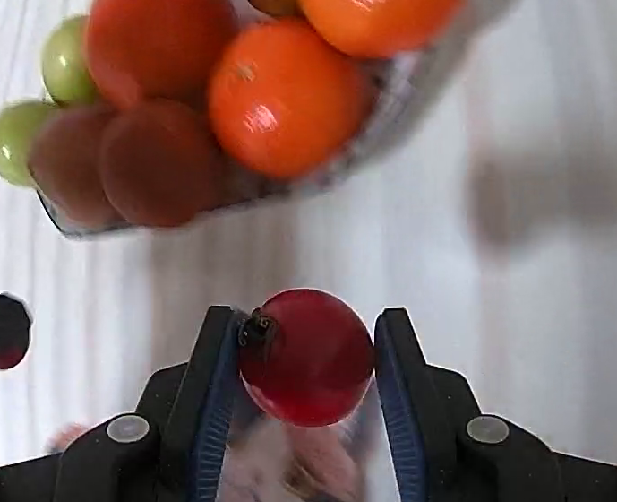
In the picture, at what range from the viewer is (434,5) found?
6.43 inches

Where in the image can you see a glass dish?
[400, 93]

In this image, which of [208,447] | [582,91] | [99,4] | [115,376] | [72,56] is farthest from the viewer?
[115,376]

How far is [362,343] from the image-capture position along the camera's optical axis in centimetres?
12.3

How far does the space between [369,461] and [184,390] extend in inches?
6.18

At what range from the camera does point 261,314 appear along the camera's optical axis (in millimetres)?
125

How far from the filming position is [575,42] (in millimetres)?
190

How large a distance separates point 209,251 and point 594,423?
195 mm

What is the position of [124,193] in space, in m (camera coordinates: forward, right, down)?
(0.221, -0.076, -0.023)

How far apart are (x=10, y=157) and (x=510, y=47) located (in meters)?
0.27

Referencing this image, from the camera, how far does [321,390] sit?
0.12 meters

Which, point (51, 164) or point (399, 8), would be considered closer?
point (399, 8)

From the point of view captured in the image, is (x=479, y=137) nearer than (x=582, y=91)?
No

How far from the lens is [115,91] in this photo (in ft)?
0.78

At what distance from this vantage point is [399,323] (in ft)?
0.37

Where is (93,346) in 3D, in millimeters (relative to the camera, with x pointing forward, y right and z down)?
(325, -132, 62)

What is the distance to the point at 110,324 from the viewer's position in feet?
1.04

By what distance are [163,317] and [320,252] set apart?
0.337ft

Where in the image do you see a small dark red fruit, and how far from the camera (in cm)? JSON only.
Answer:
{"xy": [304, 356], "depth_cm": 11.9}
